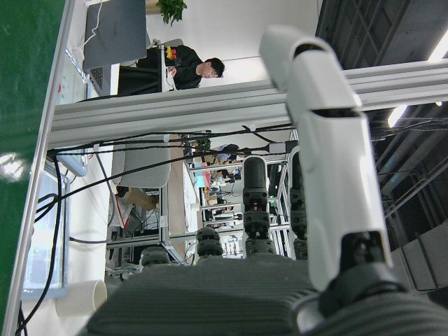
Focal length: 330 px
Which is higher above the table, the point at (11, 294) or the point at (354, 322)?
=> point at (354, 322)
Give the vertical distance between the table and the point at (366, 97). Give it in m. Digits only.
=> 0.392
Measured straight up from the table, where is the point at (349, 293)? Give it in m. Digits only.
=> 0.177
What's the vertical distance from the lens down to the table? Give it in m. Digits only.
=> 0.147
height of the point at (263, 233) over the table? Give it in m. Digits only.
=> 0.182
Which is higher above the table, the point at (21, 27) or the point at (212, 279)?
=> point at (212, 279)
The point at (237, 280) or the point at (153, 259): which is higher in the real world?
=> point at (237, 280)
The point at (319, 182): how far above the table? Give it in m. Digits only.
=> 0.176
